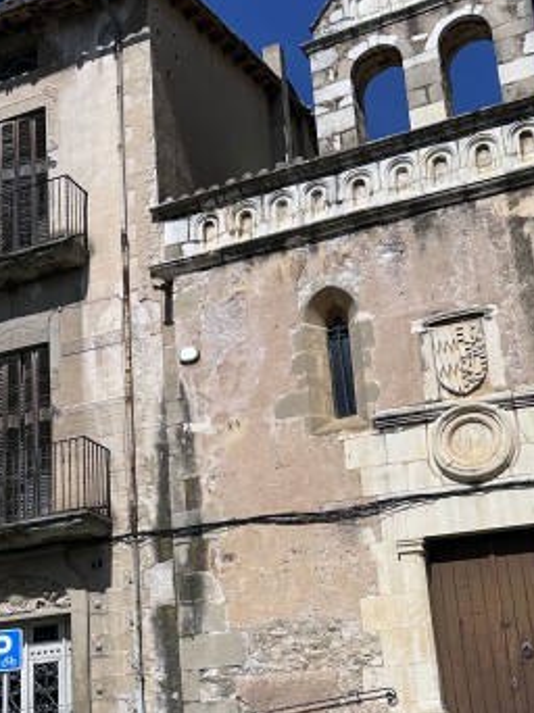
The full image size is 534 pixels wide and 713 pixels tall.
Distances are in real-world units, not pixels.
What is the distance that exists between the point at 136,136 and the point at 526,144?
5.20 m

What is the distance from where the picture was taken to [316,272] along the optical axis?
45.2 feet

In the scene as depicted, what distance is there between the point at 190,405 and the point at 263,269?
1.89 meters

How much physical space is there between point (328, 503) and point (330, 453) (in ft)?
1.90

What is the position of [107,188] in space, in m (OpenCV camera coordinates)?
(-2.16, -2.26, 15.31)

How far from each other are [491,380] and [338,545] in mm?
2429

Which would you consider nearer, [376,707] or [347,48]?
[376,707]

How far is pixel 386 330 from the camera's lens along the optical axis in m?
13.2

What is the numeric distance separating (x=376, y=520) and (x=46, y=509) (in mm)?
4185

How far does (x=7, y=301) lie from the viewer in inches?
604

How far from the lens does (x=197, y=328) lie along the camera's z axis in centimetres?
1420

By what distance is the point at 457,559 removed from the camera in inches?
484

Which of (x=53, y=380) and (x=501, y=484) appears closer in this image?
(x=501, y=484)

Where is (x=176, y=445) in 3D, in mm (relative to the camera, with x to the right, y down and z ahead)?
(-1110, 1082, 13761)

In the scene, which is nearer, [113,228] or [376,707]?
[376,707]

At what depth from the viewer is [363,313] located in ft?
43.7

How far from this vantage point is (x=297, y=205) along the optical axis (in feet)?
46.3

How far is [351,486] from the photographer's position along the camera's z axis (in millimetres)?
12735

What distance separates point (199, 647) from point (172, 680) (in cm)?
52

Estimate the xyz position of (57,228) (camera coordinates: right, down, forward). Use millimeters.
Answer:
(-2828, -1728, 15216)

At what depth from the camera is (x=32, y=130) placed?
16.2m
